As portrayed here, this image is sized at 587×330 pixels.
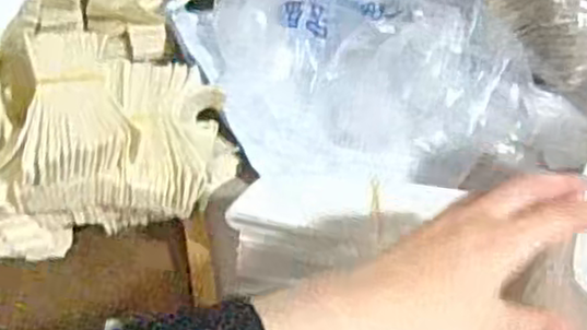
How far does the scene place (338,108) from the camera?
667mm

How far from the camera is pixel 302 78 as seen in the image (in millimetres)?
681

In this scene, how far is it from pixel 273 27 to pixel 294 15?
21 mm

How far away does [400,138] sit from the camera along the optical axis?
640mm

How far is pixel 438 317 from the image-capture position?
0.356 meters

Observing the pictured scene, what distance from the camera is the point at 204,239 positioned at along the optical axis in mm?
601

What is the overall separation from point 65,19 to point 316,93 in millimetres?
214

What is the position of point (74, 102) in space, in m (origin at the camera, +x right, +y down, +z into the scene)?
(-0.147, -0.043, 0.541)

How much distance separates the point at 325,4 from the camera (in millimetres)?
687

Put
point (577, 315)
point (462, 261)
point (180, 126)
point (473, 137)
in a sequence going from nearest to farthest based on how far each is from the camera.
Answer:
point (462, 261), point (577, 315), point (180, 126), point (473, 137)

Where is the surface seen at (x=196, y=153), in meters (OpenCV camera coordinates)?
(-0.071, -0.009, 0.583)

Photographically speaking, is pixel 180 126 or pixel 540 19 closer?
pixel 180 126

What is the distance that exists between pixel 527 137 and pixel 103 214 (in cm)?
34.1

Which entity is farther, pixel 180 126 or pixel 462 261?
pixel 180 126

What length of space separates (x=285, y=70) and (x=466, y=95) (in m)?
0.156

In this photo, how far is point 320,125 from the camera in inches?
26.19

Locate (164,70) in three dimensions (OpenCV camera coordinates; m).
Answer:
(-0.097, -0.072, 0.602)

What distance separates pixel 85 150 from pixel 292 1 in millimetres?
248

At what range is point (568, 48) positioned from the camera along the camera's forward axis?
2.137 ft

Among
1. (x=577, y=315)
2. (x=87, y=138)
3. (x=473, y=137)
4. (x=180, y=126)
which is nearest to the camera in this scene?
(x=577, y=315)

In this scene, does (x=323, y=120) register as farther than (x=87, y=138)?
Yes

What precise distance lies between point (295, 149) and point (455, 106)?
135 millimetres

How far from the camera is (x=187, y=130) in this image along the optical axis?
0.584 m
